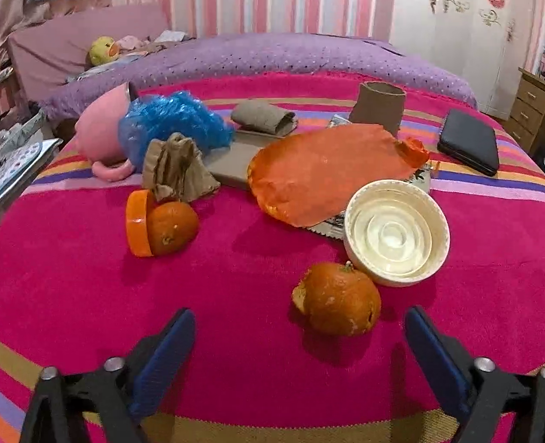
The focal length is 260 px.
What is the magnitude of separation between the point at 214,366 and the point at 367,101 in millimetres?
253

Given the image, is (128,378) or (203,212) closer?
(128,378)

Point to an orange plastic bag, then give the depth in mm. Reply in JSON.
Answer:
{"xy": [323, 170], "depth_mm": 163}

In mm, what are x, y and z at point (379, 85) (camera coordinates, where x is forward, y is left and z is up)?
(238, -109, 147)

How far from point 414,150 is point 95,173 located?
28.5 cm

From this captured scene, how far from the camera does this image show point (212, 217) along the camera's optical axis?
6.91 inches

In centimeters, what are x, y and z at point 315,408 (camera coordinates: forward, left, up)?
(8.9, -1.6, -7.7)

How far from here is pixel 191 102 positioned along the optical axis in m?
0.191

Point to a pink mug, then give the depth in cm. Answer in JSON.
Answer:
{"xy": [98, 131], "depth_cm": 19.9}

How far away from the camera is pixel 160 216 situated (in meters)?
0.146

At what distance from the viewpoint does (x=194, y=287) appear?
13.5cm

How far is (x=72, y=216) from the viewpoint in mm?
180

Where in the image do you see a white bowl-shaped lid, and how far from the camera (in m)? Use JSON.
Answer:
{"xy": [397, 238], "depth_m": 0.133}

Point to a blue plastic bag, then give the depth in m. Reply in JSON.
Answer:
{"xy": [174, 122], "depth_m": 0.188}

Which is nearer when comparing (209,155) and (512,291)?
(512,291)

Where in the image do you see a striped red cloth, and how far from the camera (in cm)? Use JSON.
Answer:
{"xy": [255, 393], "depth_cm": 9.5}

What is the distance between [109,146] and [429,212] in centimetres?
26.4

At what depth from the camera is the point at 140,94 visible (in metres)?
0.364

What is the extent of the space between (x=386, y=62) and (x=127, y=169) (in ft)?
3.300

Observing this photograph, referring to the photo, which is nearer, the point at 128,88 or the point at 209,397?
the point at 209,397

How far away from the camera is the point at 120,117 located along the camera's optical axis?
19.8 centimetres

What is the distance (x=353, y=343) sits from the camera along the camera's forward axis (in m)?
0.109

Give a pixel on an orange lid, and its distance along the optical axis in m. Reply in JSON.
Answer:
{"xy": [139, 223], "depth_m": 0.130}
